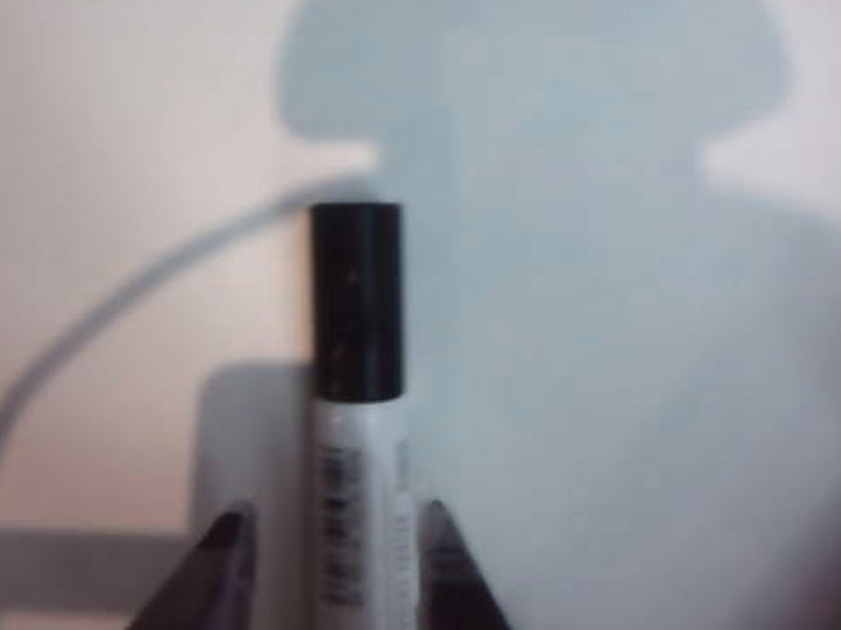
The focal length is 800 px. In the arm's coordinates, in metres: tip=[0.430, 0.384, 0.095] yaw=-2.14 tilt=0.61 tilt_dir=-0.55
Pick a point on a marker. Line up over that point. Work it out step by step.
Marker: at (354, 367)
Going straight down, the gripper lands at: (360, 455)
Gap right in the image: about -0.001 m
Gap up in the image: about 0.013 m
Image right, in the arm's axes = (cos(yaw), sin(yaw)) = (cos(-2.14), sin(-2.14)) = (-0.539, -0.842)
Image up, in the arm's axes = (-sin(yaw), cos(yaw)) = (0.842, -0.539)
Move = gap right * image right + gap up * image up = -0.001 * (-0.539, -0.842) + 0.013 * (0.842, -0.539) = (0.011, -0.006) m
New position = tip + move = (0.430, 0.384) + (0.011, -0.006) = (0.441, 0.378) m
Distance to move = sqrt(0.011^2 + (-0.006)^2) = 0.013 m
Lined up already (within 0.02 m)? 0.013 < 0.02, so yes
